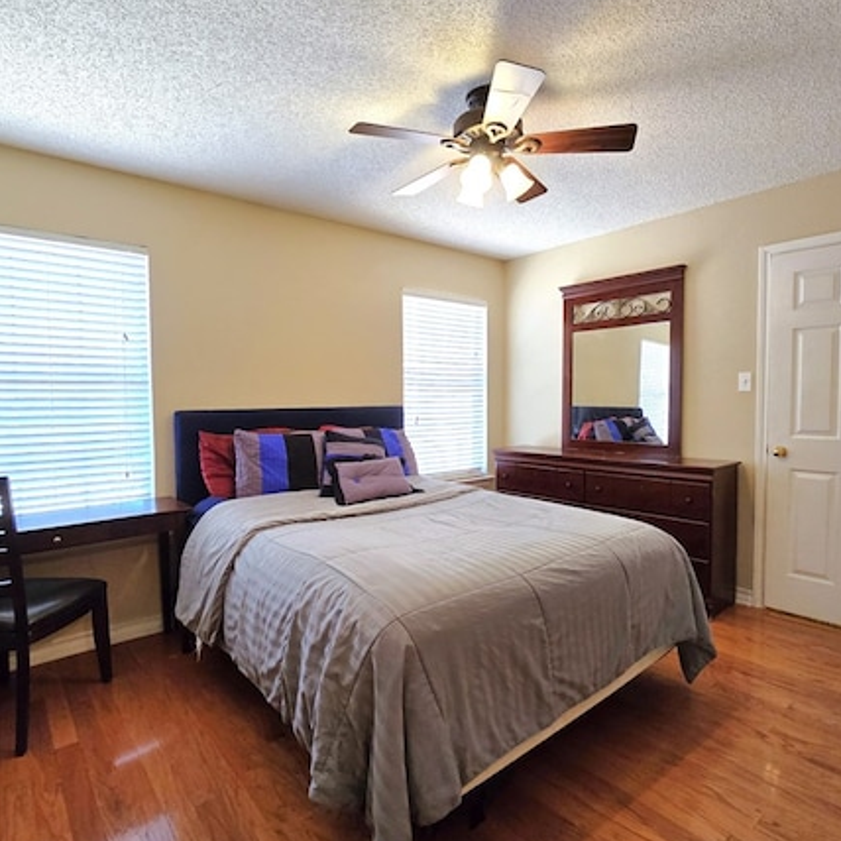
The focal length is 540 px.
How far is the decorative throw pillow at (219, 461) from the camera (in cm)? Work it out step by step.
Edges: (217, 432), (218, 499)
Actual span ≈ 37.5 cm
Span in pixels = sqrt((218 - 217)^2 + (499 - 432)^2) = 67 px
Distance = focal length * actual span / span in pixels = 540 * 37.5 / 67 = 302.2 cm
